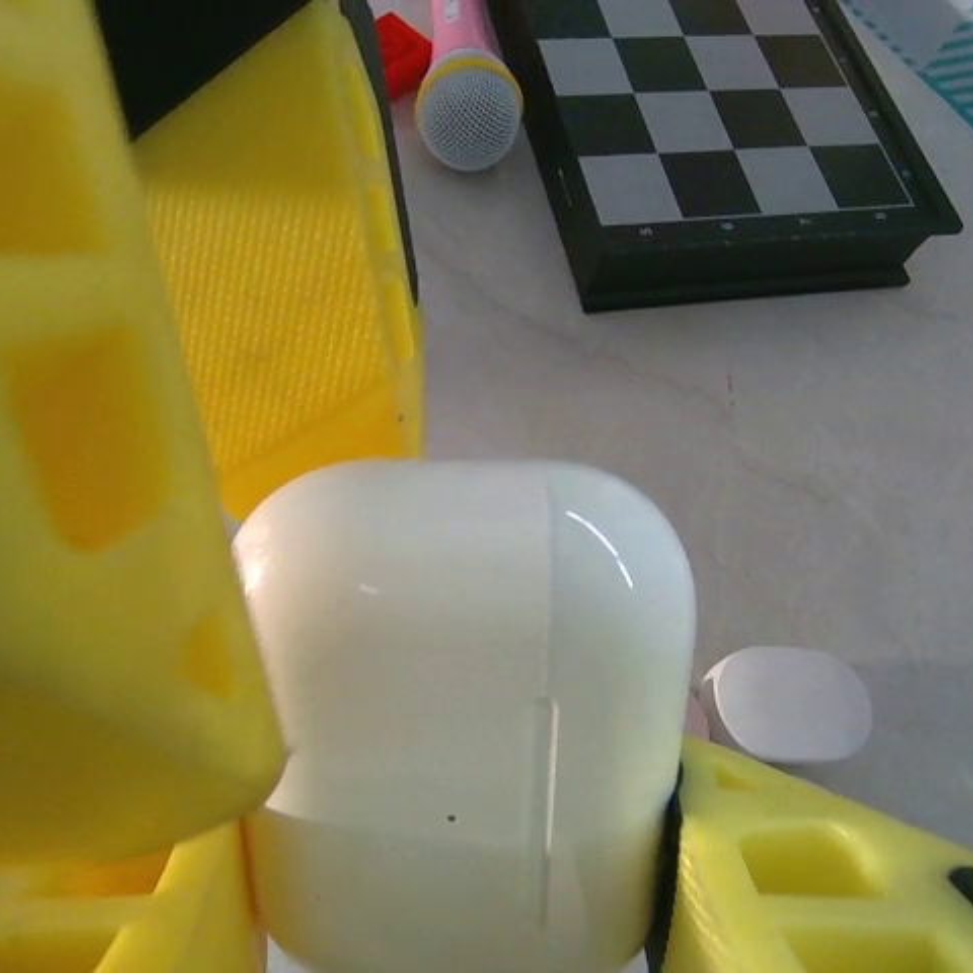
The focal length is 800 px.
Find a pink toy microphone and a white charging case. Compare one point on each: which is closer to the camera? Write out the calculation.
Pink toy microphone: pixel (471, 92), depth: about 36.9 cm
White charging case: pixel (471, 671), depth: about 6.8 cm
Compare the depths: 6.8 < 36.9
Closer: white charging case
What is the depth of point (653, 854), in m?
0.066
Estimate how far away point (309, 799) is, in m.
0.073
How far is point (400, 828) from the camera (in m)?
0.070
